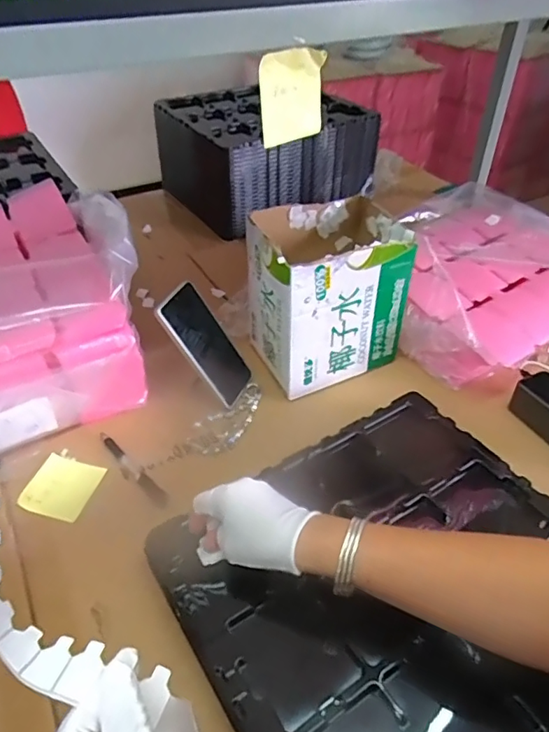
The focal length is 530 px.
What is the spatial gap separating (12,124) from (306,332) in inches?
35.04

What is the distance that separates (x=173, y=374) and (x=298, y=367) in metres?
0.171

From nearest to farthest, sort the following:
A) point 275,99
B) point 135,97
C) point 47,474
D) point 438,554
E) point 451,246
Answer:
point 438,554 < point 275,99 < point 47,474 < point 451,246 < point 135,97

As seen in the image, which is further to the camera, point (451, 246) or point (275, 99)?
point (451, 246)

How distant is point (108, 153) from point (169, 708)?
2089mm

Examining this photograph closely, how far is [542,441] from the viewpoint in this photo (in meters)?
0.667

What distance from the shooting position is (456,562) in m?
0.414

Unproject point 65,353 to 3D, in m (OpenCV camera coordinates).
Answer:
(-0.238, -0.015, 0.603)

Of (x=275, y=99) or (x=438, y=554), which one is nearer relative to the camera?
(x=438, y=554)

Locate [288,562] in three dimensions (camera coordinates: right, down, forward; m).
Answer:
(0.012, 0.165, 0.448)

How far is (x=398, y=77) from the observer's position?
7.751ft

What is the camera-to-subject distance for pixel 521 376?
2.338 feet

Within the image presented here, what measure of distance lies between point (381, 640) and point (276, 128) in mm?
477

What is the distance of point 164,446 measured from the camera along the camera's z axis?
0.653 meters

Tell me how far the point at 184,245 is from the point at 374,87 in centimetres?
182.9

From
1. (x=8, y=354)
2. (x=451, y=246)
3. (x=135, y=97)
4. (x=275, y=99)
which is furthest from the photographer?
(x=135, y=97)

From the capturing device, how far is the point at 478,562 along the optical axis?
1.344 ft

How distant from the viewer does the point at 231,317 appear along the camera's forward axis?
87.1 cm

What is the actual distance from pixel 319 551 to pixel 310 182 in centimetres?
79.7

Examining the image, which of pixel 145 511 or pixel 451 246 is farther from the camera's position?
pixel 451 246

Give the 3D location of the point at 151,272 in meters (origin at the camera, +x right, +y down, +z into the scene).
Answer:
(-0.225, -0.171, 0.968)

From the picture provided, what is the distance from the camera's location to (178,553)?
0.511m

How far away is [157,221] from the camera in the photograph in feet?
3.632
